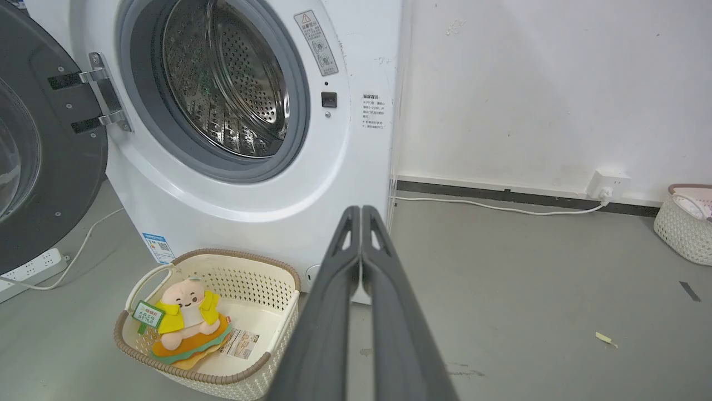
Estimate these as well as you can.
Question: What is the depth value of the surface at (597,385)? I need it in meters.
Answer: approximately 0.495 m

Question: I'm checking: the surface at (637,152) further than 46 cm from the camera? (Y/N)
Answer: Y

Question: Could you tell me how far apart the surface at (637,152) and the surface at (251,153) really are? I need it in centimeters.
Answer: approximately 110.9 cm

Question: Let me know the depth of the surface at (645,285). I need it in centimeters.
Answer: approximately 67.3 cm

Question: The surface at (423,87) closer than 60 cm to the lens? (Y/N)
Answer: N

